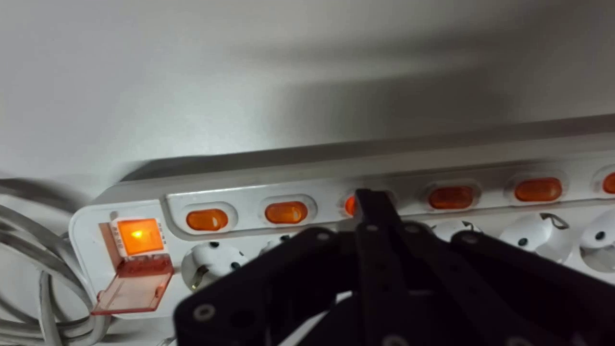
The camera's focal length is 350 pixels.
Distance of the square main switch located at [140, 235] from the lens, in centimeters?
Approx. 19.0 cm
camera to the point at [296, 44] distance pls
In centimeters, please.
Approx. 18.9 cm
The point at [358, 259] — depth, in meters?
Approx. 0.103 m
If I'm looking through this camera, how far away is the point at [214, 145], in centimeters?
Approx. 21.0 cm
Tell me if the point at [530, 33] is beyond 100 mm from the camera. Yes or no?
Yes
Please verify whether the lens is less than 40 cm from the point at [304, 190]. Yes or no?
Yes
